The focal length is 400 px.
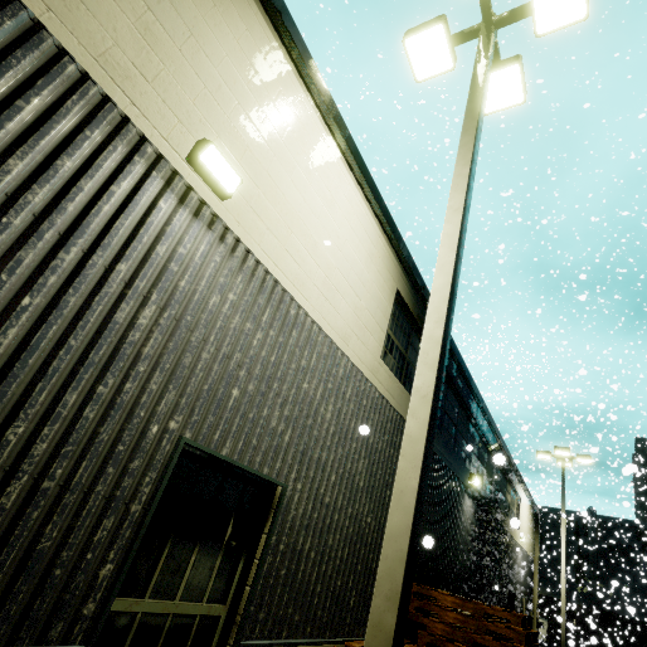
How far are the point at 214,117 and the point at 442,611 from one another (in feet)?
25.8

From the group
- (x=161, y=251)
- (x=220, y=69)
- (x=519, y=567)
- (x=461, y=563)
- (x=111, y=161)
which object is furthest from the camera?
(x=519, y=567)

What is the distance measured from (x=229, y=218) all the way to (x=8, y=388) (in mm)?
2333

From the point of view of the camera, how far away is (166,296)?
11.4ft

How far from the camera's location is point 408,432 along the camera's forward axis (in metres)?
2.86

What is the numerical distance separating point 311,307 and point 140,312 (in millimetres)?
2281

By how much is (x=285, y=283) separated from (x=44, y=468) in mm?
2846

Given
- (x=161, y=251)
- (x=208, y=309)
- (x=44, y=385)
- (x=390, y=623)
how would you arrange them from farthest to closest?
(x=208, y=309) → (x=161, y=251) → (x=44, y=385) → (x=390, y=623)

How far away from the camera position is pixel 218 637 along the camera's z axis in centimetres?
382

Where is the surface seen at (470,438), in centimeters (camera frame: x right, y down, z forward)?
(442, 347, 1165)

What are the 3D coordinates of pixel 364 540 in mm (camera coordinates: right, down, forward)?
(631, 3297, 5909)

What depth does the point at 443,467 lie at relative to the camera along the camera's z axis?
29.8ft

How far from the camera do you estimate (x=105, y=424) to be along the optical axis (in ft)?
9.79

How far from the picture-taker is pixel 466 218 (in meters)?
3.95

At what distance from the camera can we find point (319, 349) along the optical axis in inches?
206

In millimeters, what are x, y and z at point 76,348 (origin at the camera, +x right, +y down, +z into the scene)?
(-1680, 177, 2872)

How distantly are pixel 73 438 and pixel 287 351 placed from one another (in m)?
2.33

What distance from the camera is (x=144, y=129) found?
3421 millimetres

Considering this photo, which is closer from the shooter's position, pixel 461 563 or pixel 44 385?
pixel 44 385

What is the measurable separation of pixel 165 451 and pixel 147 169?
2293 mm

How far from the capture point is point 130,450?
3.12 m

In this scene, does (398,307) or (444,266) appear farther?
(398,307)

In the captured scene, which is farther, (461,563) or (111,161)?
(461,563)
